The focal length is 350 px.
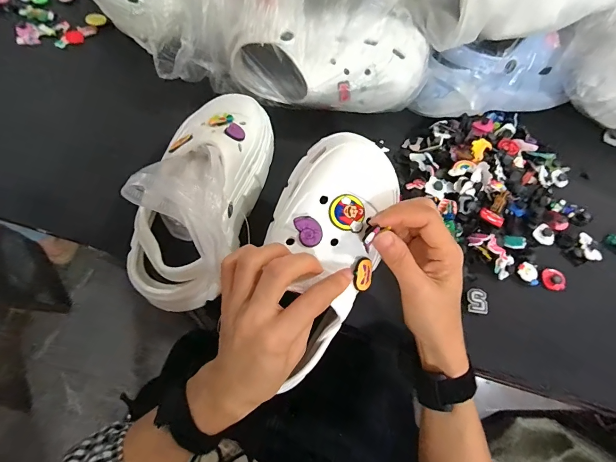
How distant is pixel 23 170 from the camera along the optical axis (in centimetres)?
87.6

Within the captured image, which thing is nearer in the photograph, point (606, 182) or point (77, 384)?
point (606, 182)

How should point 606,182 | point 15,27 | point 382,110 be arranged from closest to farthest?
1. point 382,110
2. point 15,27
3. point 606,182

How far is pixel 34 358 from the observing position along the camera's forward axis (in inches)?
39.64

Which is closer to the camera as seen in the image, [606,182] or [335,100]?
[335,100]

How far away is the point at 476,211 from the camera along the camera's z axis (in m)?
0.424

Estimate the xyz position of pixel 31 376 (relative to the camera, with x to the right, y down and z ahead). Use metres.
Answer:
(-0.784, 0.414, 1.001)

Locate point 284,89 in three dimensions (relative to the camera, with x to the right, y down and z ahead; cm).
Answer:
(-3.0, -18.3, 45.8)

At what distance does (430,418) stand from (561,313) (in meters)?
0.526

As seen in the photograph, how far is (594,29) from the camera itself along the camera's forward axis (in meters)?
0.423

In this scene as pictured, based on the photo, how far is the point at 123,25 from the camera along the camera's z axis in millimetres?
492

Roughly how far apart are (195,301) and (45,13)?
54.8 centimetres

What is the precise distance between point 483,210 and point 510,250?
0.055m

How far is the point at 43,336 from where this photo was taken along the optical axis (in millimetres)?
1023

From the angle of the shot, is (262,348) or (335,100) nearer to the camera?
(262,348)

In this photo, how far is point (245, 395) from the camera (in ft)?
0.907

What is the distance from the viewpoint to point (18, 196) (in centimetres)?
87.6

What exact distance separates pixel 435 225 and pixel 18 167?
1.000m

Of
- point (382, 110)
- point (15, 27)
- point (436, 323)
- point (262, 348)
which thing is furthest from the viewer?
point (15, 27)

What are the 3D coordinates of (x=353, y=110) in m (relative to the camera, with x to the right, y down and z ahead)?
(0.060, -0.160, 0.468)

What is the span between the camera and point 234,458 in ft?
1.448

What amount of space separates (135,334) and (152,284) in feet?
3.139

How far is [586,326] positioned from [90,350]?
1287 mm
